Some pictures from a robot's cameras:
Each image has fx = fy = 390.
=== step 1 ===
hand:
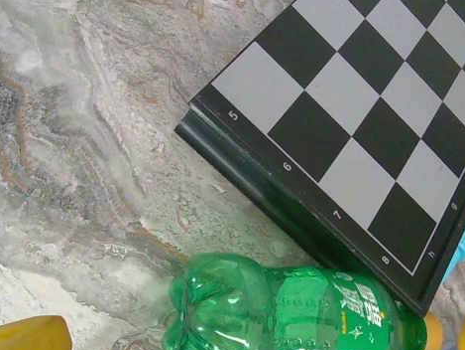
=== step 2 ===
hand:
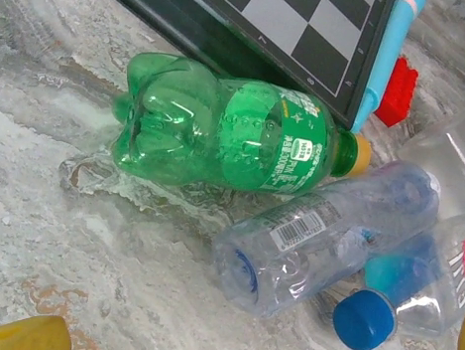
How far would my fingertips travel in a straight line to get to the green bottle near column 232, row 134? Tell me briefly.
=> Something like 0.110 m.
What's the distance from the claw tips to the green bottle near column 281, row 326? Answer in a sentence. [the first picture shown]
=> It measures 0.083 m.
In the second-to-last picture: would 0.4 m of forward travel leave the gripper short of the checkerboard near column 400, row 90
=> nope
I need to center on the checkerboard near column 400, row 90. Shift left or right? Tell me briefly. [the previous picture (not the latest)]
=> Right, that's it.
